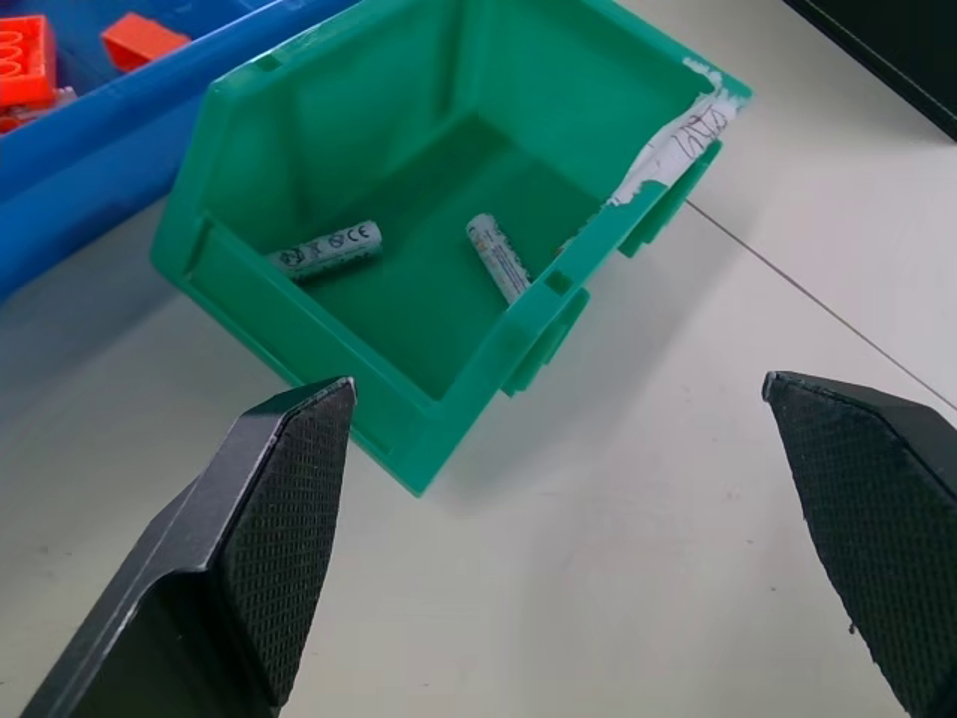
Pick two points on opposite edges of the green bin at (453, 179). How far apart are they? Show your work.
Physical size ≈ 13.7 cm
Opposite edges: (291, 38), (589, 298)
Size in pixels = √((589 - 291)² + (298 - 38)²) = 395 px
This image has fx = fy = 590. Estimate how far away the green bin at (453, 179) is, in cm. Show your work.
Depth = focal length · physical size / size in pixels = 590 · 13.7 / 395 = 20.5 cm
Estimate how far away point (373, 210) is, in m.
0.268
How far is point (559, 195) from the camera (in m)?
0.299
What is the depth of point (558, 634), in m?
0.199
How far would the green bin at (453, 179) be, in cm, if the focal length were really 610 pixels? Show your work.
Depth = focal length · physical size / size in pixels = 610 · 13.7 / 395 = 21.2 cm
